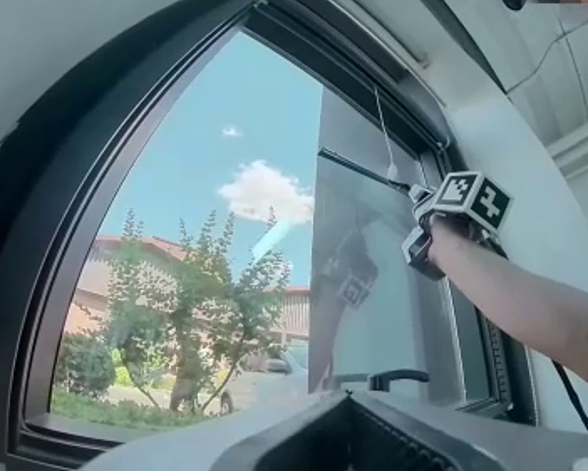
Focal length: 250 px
Work out which of the point at 366,89 and the point at 454,245 is closer to the camera.
[a] the point at 454,245
[b] the point at 366,89
Answer:
a
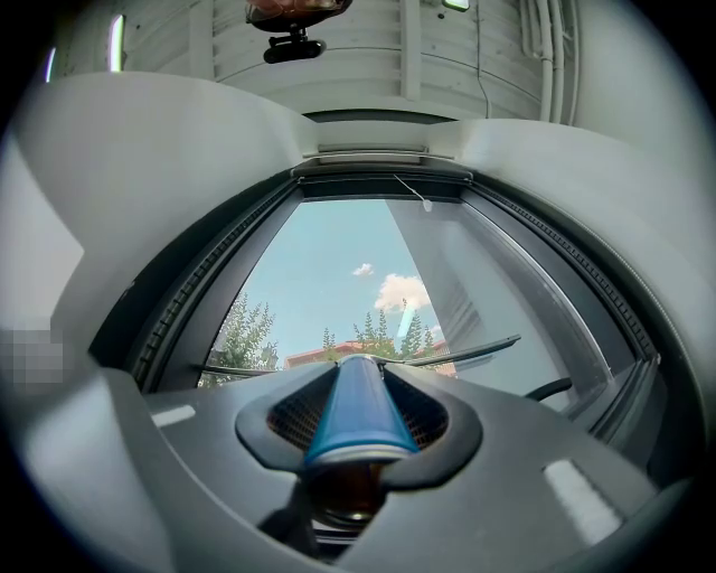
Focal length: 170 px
Work out which of the point at 339,161 and the point at 480,212 is closer to the camera.
[a] the point at 480,212
[b] the point at 339,161
Answer:
a
